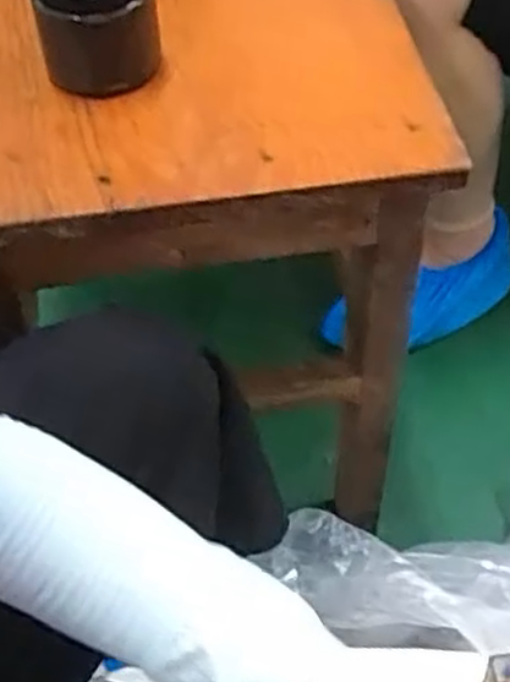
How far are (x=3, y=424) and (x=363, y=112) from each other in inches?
10.53

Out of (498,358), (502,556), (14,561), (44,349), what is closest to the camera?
(14,561)

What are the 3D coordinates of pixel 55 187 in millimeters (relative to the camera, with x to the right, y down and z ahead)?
(-103, -79, 459)

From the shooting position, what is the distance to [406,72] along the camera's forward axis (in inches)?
20.30

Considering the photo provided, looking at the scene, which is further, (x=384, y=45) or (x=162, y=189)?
(x=384, y=45)

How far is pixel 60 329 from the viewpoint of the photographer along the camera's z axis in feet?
1.527

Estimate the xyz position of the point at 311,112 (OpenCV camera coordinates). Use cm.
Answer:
(3.2, -12.8, 50.0)

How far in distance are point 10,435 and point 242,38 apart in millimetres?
302

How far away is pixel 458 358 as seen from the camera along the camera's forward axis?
3.212 ft

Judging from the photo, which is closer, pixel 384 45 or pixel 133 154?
pixel 133 154

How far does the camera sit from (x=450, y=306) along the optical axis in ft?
3.193

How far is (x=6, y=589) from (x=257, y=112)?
0.287 m

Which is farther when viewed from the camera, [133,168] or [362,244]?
[362,244]

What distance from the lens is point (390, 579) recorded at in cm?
64.6

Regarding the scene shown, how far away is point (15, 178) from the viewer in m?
0.464

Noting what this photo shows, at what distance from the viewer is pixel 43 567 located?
1.128ft

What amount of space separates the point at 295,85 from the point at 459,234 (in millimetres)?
477

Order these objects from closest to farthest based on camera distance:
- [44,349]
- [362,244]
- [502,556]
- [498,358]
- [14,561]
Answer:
[14,561] → [44,349] → [362,244] → [502,556] → [498,358]

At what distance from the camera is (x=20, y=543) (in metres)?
0.345

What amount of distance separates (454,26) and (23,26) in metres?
0.365

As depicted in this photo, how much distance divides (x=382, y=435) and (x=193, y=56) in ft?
1.024

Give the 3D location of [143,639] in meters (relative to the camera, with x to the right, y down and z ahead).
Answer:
(-0.044, 0.117, 0.344)

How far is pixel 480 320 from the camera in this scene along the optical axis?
0.991 meters
